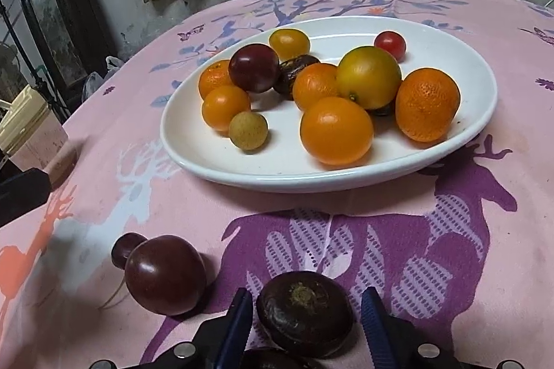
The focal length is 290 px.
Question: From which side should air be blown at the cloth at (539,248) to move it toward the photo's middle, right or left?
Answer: right

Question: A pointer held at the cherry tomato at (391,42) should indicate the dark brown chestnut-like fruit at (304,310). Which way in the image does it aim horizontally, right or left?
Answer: left

